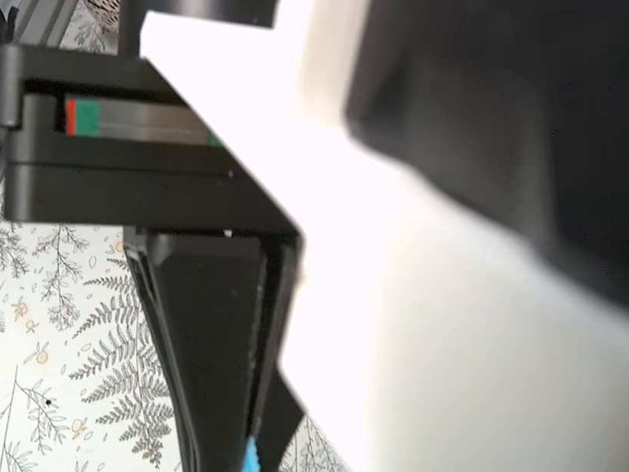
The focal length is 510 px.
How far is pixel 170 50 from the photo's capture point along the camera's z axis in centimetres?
7.4

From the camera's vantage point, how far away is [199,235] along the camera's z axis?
9.1 centimetres

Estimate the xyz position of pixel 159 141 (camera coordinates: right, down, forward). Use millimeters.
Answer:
(-27, -15, 85)

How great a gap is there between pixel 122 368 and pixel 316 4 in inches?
14.86

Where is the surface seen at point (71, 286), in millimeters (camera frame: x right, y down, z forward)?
(-199, 39, 392)

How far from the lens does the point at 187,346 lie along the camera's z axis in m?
0.10

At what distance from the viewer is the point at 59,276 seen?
39.3cm

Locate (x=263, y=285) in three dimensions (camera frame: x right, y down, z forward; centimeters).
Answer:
(-1.0, 0.9, 9.9)

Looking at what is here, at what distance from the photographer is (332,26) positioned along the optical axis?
0.05 m

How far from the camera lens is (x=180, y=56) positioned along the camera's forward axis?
70 millimetres

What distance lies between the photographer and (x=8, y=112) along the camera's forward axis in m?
0.07

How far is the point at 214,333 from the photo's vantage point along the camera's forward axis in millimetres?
97

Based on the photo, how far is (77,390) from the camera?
0.36 metres
